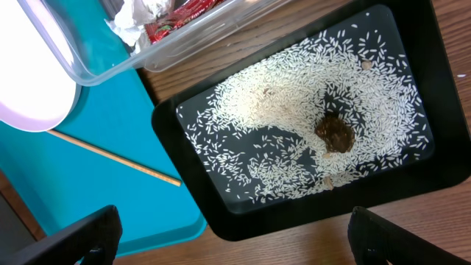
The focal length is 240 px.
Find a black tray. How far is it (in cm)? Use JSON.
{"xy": [438, 172], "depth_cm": 24.2}
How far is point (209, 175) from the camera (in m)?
0.313
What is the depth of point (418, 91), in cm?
23.4
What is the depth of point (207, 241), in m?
0.351
